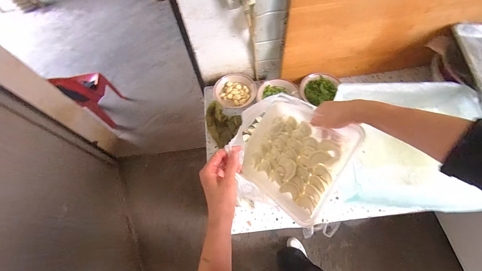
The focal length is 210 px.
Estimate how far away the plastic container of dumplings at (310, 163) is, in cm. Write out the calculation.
Endpoints: (359, 125), (299, 225)
Actual span ≈ 30.1 cm
Span in the image = sqrt((359 - 299)^2 + (225 - 125)^2) = 117 px
Depth = focal length * actual span / span in the image = 210 * 30.1 / 117 = 54.0 cm
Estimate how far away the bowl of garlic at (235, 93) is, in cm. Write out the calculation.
Endpoints: (213, 91), (256, 91)
Actual span ≈ 17.8 cm
Span in the image = 256 - 213 = 43 px
Depth = focal length * actual span / span in the image = 210 * 17.8 / 43 = 86.9 cm
